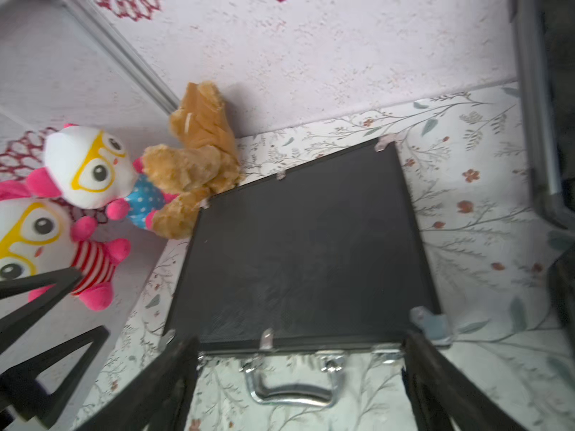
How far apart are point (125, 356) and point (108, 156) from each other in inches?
11.66

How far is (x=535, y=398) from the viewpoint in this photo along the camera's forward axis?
166 millimetres

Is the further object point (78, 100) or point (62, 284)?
point (78, 100)

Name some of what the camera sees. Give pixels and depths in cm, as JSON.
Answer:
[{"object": "latches", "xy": [266, 338], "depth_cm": 22.7}]

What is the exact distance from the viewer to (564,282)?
0.516ft

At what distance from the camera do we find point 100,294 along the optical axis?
409 mm

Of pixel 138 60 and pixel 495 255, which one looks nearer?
pixel 495 255

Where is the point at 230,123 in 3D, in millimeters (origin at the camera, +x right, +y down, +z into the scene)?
(-132, -203, 575)

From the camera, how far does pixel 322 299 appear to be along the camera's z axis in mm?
220

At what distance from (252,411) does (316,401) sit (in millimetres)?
76

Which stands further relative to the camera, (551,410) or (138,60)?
(138,60)

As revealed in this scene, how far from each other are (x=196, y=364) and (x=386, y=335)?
0.466 ft

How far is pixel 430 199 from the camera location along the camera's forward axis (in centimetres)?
27.4

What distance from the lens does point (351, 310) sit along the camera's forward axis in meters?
0.20

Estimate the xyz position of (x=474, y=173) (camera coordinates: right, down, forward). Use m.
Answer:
(0.214, -0.045, 0.262)

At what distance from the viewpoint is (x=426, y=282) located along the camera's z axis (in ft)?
0.61

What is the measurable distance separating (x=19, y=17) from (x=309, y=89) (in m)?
0.46

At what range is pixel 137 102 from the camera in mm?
531
